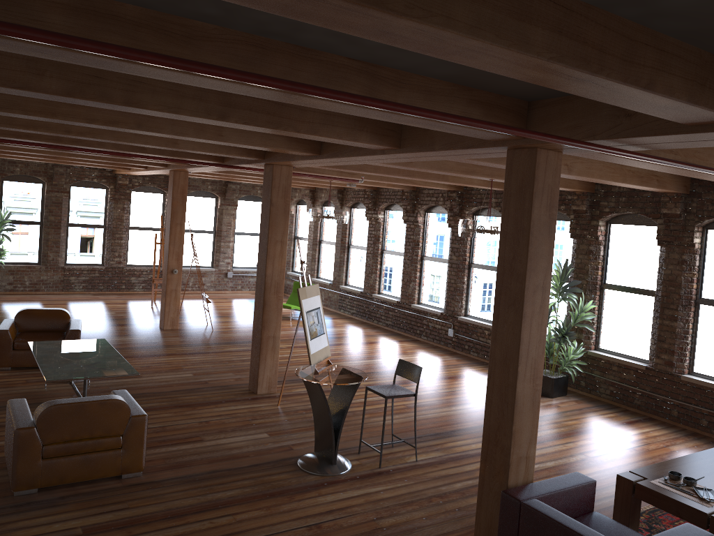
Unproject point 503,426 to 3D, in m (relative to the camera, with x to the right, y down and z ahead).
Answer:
(1.10, 1.39, 4.61)

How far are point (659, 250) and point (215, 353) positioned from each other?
7.10 m

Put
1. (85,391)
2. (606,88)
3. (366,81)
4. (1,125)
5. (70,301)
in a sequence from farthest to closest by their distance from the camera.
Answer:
(70,301), (85,391), (1,125), (366,81), (606,88)

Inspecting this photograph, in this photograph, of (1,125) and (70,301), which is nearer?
(1,125)

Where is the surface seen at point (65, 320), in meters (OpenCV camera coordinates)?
(-4.38, 1.22, 9.27)

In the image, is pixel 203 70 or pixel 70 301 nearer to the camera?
pixel 203 70

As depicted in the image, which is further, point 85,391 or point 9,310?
point 9,310

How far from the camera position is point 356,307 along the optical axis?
49.2 ft

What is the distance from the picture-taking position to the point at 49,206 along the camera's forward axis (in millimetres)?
15072

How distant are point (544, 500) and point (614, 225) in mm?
6033

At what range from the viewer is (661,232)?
8.60 m

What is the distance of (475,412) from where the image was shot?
8218mm

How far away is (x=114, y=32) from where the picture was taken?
2854mm

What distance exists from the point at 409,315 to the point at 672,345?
5.77 m

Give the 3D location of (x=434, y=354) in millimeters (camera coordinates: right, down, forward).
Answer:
(1445, 2164, 11586)

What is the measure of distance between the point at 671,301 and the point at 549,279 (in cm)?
482

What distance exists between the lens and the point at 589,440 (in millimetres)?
7456

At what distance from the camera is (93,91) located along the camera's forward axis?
418cm

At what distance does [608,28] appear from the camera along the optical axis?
8.22 ft

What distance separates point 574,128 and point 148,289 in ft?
47.3

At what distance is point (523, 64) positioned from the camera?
2.40 meters

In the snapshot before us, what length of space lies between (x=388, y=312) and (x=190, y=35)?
11.3 meters

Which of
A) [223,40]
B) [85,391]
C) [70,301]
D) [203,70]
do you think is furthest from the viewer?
[70,301]
